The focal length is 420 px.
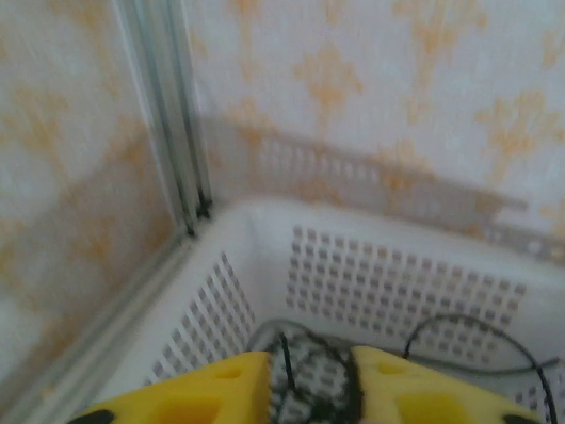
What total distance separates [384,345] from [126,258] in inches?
10.53

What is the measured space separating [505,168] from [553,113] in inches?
2.05

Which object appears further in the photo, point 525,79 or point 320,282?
point 320,282

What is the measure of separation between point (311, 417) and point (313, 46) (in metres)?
0.267

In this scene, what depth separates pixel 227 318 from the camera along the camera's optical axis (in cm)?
29.8

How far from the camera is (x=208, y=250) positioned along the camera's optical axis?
27.8 cm

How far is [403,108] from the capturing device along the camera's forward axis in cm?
31.3

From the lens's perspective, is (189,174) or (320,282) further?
(189,174)

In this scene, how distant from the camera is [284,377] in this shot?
311mm

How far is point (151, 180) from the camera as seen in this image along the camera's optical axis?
1.416ft

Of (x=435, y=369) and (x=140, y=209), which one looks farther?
(x=140, y=209)

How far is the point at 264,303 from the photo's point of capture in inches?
13.25

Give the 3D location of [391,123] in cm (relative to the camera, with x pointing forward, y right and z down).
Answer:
(32.6, 8.6, -7.0)

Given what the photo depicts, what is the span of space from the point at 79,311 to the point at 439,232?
0.327m

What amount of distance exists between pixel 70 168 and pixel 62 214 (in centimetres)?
3.8

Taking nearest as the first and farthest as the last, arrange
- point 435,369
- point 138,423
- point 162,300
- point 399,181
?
point 138,423
point 162,300
point 435,369
point 399,181

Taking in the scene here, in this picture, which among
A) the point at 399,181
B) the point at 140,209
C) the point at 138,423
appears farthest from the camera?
the point at 140,209

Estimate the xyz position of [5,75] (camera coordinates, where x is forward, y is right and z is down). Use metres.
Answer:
(0.269, -0.173, -0.086)

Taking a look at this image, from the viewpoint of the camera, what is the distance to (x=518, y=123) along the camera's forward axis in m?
0.280

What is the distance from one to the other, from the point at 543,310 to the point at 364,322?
125 mm

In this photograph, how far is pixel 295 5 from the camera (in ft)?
0.990

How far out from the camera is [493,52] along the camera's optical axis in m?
0.260

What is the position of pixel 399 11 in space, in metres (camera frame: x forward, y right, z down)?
(0.271, 0.077, -0.132)
